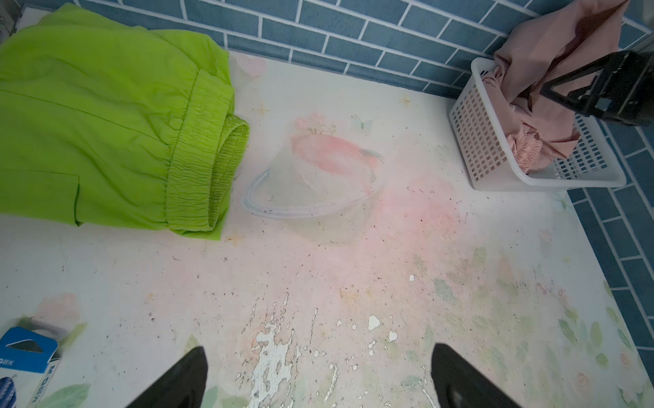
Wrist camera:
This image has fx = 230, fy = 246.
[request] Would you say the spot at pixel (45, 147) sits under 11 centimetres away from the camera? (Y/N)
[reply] N.
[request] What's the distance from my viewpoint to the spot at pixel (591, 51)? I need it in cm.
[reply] 39.1 centimetres.
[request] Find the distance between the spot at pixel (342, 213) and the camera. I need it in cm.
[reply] 38.3 centimetres.
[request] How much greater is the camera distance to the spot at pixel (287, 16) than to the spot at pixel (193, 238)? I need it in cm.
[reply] 9.5 centimetres.
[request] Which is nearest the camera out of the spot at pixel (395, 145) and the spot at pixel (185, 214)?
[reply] The spot at pixel (185, 214).
